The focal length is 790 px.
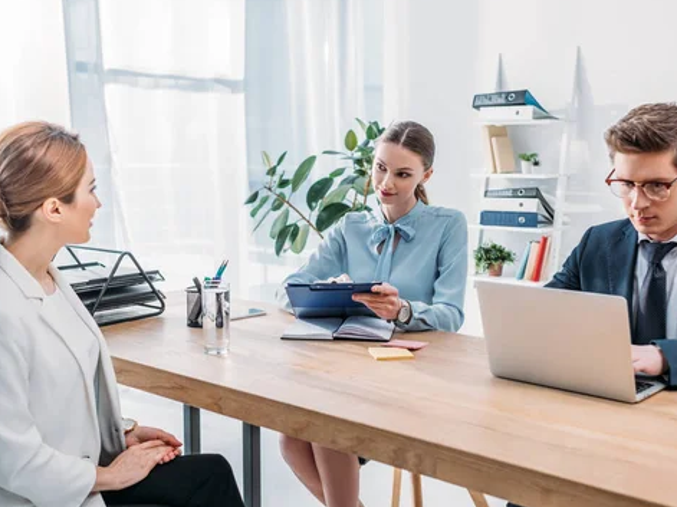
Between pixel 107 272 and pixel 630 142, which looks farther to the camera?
pixel 107 272

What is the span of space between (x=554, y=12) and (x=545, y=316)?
295 cm

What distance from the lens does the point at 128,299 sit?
2.09m

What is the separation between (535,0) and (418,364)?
292 centimetres

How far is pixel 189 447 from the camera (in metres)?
2.03

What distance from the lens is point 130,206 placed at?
356cm

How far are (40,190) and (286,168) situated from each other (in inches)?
116

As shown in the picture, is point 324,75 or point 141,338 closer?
point 141,338

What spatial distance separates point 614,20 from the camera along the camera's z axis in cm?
375

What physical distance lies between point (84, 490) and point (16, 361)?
24 centimetres

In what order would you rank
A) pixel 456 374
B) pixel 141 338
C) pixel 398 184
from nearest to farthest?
pixel 456 374
pixel 141 338
pixel 398 184

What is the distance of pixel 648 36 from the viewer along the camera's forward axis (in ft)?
12.0

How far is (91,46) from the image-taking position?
3.36 m

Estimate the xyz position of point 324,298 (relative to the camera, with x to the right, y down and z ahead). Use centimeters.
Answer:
(-4, 11, 192)

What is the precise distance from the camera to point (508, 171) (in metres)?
3.98

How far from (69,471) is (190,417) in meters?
0.74

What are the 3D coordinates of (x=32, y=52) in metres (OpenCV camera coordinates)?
(-1.22, -0.80, 3.13)

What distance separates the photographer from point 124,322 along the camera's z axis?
6.76 ft

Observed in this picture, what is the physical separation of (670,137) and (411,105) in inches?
117

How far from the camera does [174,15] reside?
362 cm

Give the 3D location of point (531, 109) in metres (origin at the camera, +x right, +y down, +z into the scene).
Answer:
(0.91, -0.68, 3.75)

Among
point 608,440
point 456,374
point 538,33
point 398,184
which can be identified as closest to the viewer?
point 608,440
